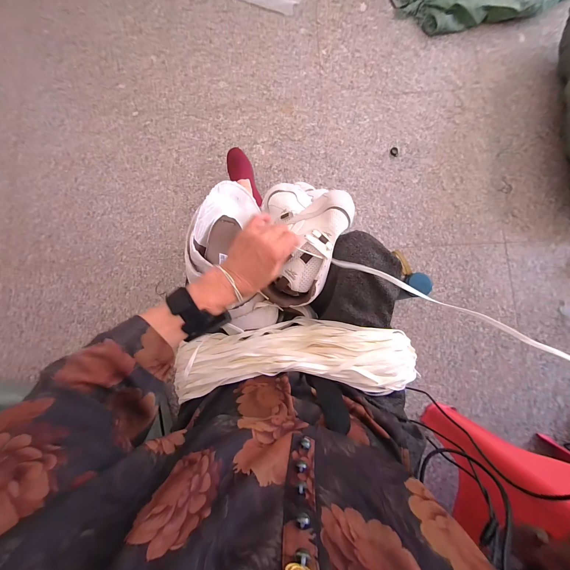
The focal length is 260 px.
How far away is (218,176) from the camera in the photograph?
0.929 m

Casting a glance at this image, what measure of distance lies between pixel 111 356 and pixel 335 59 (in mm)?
1227

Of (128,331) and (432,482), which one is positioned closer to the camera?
(128,331)

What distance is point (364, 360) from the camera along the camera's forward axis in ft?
1.309

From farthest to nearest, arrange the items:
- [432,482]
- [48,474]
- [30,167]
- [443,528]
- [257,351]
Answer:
[30,167] → [432,482] → [257,351] → [443,528] → [48,474]

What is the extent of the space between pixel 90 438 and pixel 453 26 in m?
1.546

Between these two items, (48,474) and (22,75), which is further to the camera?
(22,75)

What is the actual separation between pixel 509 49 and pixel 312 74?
2.457 ft

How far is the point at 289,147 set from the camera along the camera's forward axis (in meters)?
0.942

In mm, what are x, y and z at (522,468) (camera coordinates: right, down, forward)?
(515, 397, 557)

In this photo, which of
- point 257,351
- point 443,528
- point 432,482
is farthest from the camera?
point 432,482

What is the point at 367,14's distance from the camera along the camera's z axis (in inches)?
39.13

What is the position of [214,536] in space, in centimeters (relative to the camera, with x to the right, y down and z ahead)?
(-4.8, 17.1, 17.4)

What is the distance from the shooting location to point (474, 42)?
97.6cm

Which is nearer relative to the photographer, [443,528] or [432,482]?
[443,528]

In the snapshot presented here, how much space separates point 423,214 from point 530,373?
24.86 inches

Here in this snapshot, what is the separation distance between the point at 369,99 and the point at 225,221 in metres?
0.851

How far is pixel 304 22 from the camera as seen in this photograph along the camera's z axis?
991 mm

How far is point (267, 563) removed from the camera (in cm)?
16.9

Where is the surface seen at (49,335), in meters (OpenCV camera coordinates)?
(-0.800, 0.173, 0.872)

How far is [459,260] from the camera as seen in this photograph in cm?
88.9

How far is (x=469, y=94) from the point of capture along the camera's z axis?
0.945 m

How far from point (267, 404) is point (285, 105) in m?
1.033
